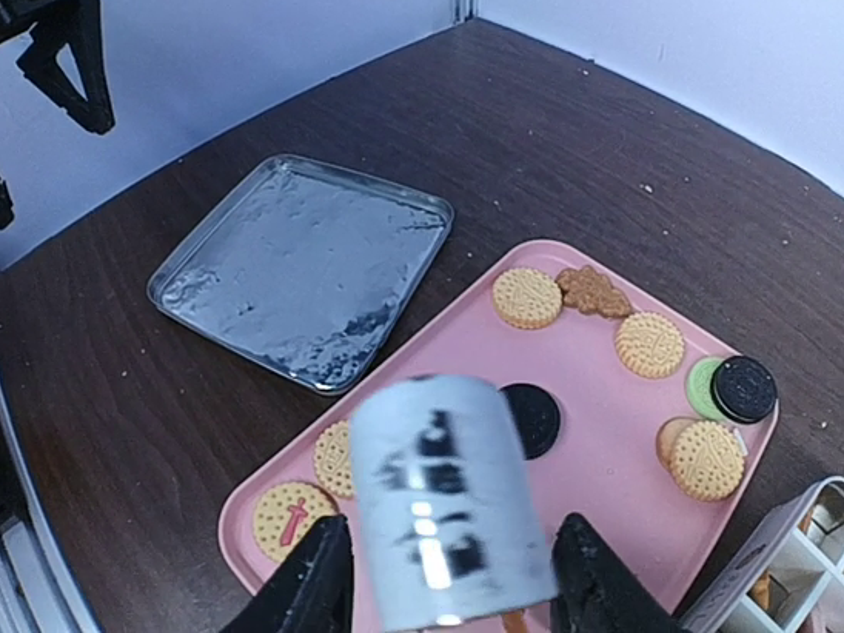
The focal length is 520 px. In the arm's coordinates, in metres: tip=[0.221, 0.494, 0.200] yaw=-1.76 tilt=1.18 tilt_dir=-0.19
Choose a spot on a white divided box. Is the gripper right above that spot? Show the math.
White divided box: pixel (826, 590)
Going straight down, the gripper lands at: (455, 616)
Error right in the picture: about 0.189 m
Error up in the picture: about -0.024 m (measured in the arm's xy plane; from this camera angle, the point appears above the landing spot)
Picture right, in the arm's axes = (cos(yaw), sin(yaw)) = (cos(-1.76), sin(-1.76)) = (-0.188, -0.982)
Picture up, in the arm's axes = (-sin(yaw), cos(yaw)) = (0.982, -0.188)
Move = error right * picture right + error up * picture up = 0.189 * (-0.188, -0.982) + (-0.024) * (0.982, -0.188) = (-0.059, -0.181) m
Target = tip + move = (0.221, 0.494) + (-0.059, -0.181) = (0.162, 0.313) m
Length of the move = sqrt((-0.059)^2 + (-0.181)^2) = 0.190 m
Lined up (within 0.02 m)? 0.190 >= 0.02, so no
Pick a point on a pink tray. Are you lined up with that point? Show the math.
Pink tray: pixel (599, 472)
Going straight down, the gripper lands at: (455, 616)
Error right in the picture: about 0.084 m
Error up in the picture: about 0.077 m
Picture right, in the arm's axes = (cos(yaw), sin(yaw)) = (cos(-1.76), sin(-1.76)) = (-0.188, -0.982)
Picture up, in the arm's axes = (-sin(yaw), cos(yaw)) = (0.982, -0.188)
Move = error right * picture right + error up * picture up = 0.084 * (-0.188, -0.982) + 0.077 * (0.982, -0.188) = (0.060, -0.097) m
Target = tip + move = (0.221, 0.494) + (0.060, -0.097) = (0.281, 0.397) m
Length of the move = sqrt(0.060^2 + (-0.097)^2) = 0.114 m
Lined up (within 0.02 m)? 0.114 >= 0.02, so no
